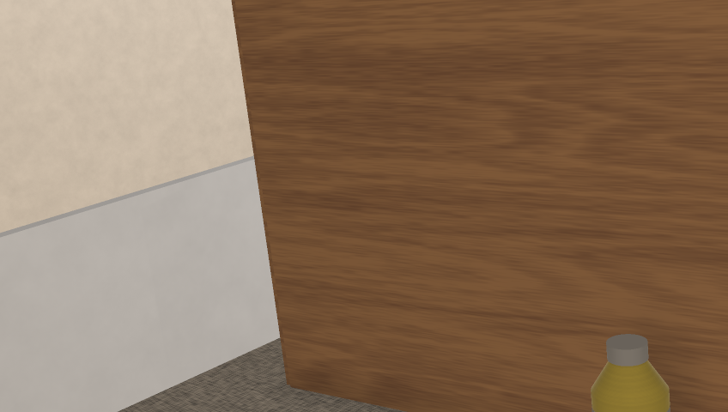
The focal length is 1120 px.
Say whether the bottle at pixel (629, 379) sits closer to the lens than the spot at (279, 298) does. Write 1 for yes and 0 for no.
Answer: 1
Could you check which is nearer to the camera, the spot at (168, 336) or the spot at (274, 278)? Tell me briefly.
Answer: Looks like the spot at (274, 278).
Compare the depth of the spot at (404, 190) and the spot at (226, 47). Which is farther? Answer in a sentence.
Answer: I'd go with the spot at (226, 47).
